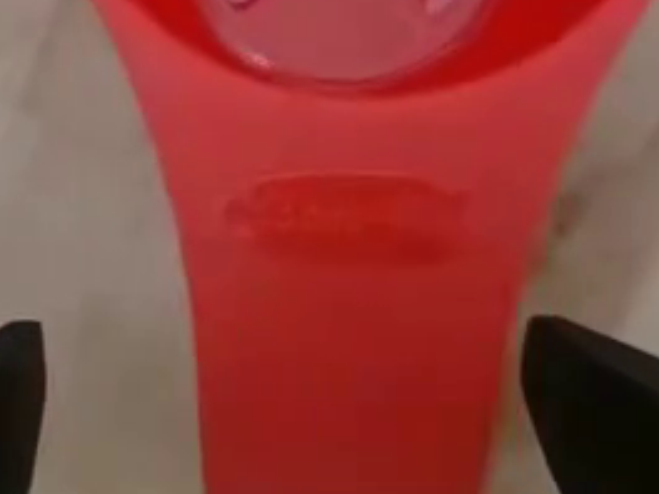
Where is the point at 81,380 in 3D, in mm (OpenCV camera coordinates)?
(-40, 22, 127)

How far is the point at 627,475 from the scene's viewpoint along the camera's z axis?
0.287 feet

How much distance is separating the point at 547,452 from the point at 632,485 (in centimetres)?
1.7

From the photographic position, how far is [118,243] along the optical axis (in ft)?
0.421

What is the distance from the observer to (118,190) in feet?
0.422

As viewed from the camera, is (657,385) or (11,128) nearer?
(657,385)

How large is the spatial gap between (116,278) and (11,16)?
47 millimetres

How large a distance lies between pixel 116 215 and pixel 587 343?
0.237 feet

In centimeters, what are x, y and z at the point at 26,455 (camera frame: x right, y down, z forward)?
(-3.7, 2.5, 9.4)

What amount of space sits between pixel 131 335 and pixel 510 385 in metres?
0.060

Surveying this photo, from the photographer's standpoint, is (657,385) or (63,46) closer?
(657,385)

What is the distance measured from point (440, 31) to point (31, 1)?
6.7 centimetres

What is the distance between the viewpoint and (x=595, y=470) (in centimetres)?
9.3

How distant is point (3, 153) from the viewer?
127 mm

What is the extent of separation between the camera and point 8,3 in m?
0.128

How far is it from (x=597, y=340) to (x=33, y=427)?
0.069 meters

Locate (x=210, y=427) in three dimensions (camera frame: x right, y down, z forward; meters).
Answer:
(-0.019, 0.028, 0.126)

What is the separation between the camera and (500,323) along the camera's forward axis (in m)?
0.125

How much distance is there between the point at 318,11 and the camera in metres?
0.127

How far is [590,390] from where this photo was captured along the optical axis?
0.093 metres
